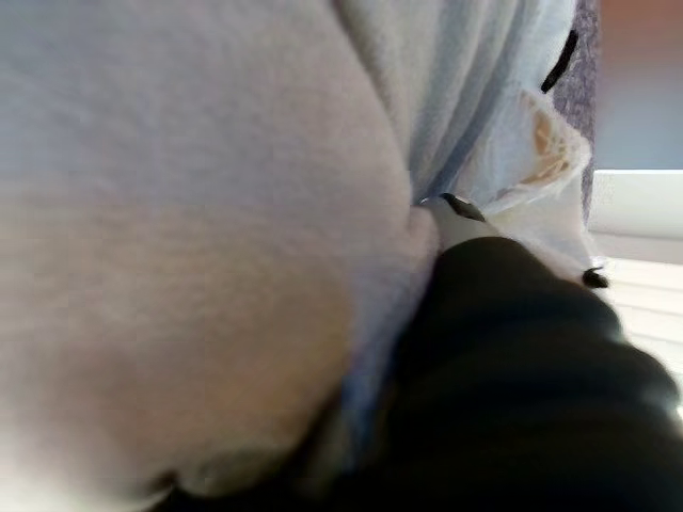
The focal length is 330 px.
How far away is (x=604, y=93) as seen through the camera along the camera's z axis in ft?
1.452
